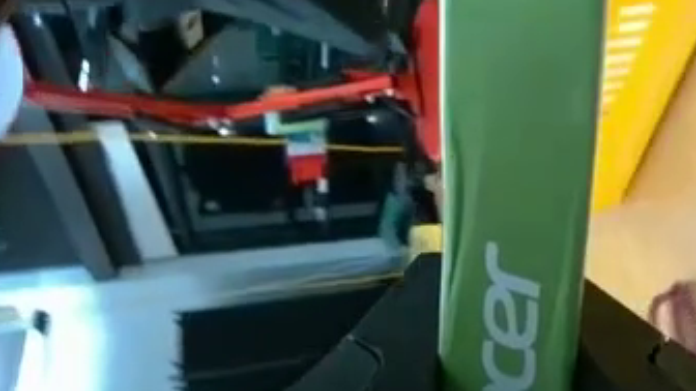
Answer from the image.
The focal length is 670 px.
1. What distance separates the surface at x=670, y=385 from the camera (m)?
0.06 metres
2. 0.028 metres — is the surface at x=491, y=259 closer than that to the camera?
No
3. Which is nearest the camera out of the surface at x=108, y=147 and the surface at x=477, y=25?
The surface at x=477, y=25
